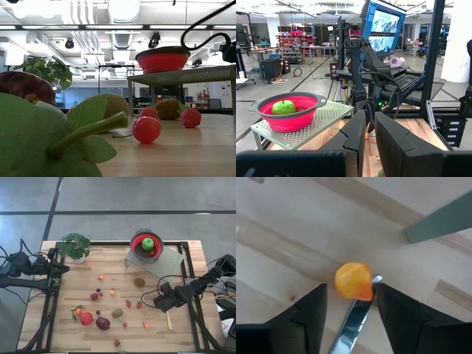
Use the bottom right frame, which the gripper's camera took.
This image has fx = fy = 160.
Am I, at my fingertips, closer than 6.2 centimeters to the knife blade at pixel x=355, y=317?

Yes.

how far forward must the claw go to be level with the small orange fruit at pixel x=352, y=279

0.011 meters.

